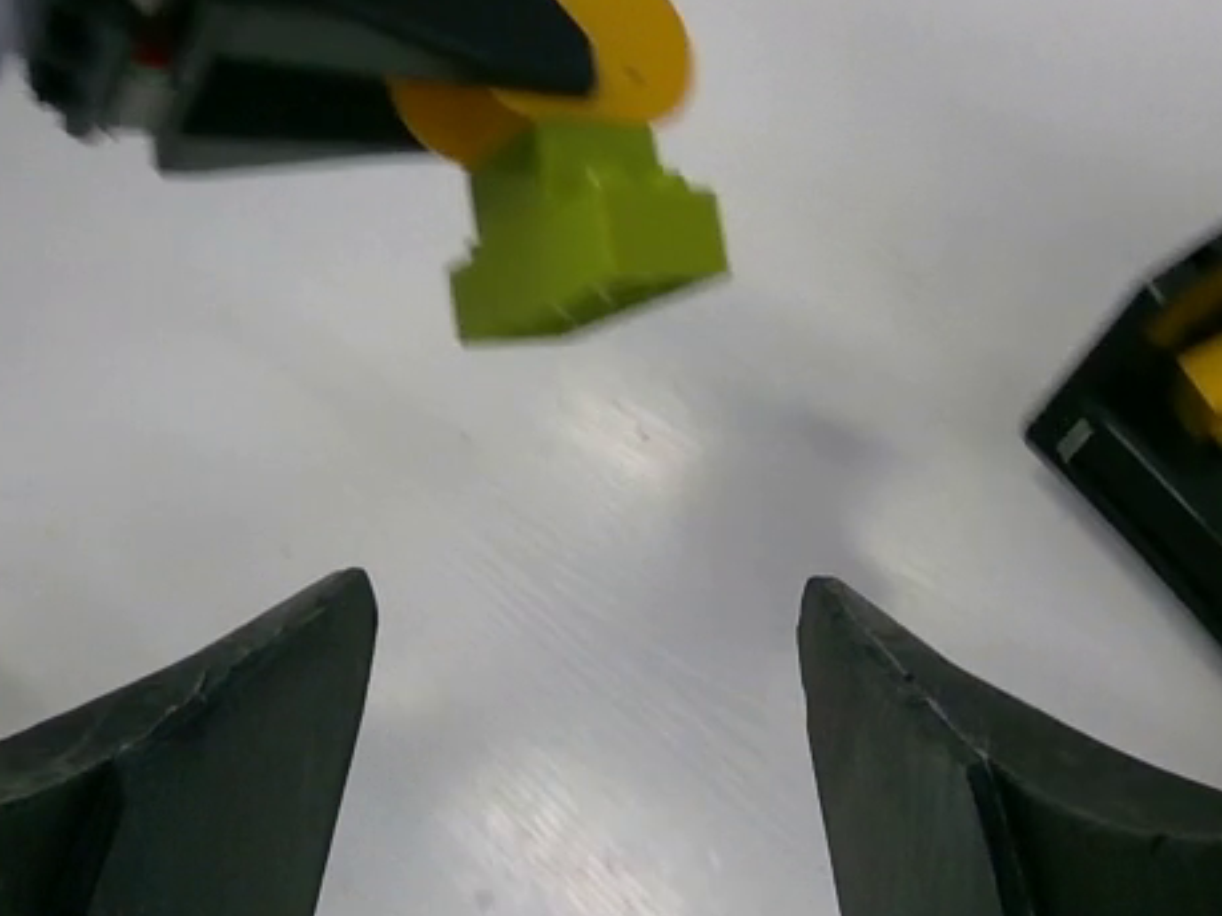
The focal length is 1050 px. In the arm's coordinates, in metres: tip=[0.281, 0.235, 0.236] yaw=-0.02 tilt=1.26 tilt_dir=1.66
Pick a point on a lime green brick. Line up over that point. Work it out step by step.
Lime green brick: pixel (589, 232)
Going straight down, the gripper lands at: (828, 749)
Gap right in the picture ≈ -0.011 m
Gap up in the picture ≈ 0.079 m
Picture right, in the arm's axes = (cos(yaw), sin(yaw)) = (cos(-0.02), sin(-0.02)) = (1.000, -0.020)
Picture up, in the arm's axes = (-sin(yaw), cos(yaw)) = (0.020, 1.000)
Move = gap right * picture right + gap up * picture up = -0.011 * (1.000, -0.020) + 0.079 * (0.020, 1.000) = (-0.009, 0.079) m
Target = tip + move = (0.281, 0.235) + (-0.009, 0.079) = (0.272, 0.314) m
Distance to move = sqrt((-0.009)^2 + 0.079^2) = 0.080 m
Lined up already (within 0.02 m)? 0.080 >= 0.02, so no
